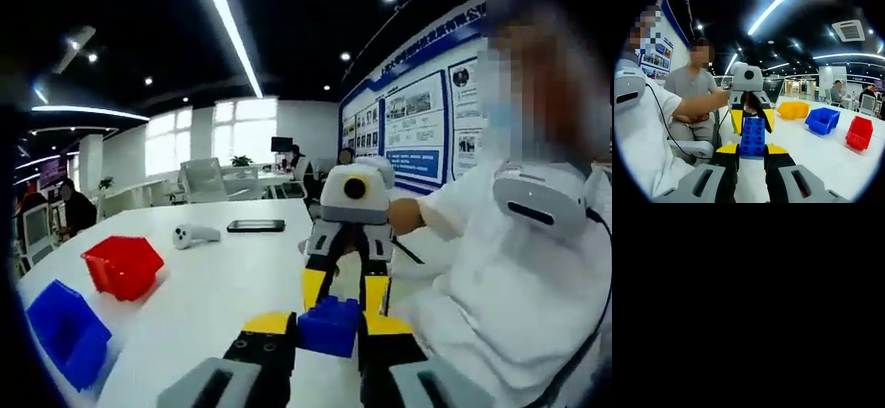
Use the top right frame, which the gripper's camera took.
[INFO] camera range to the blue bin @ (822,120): 34.6 cm.
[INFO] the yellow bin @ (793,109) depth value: 42.0 cm.
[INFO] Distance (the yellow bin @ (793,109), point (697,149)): 49.3 cm.
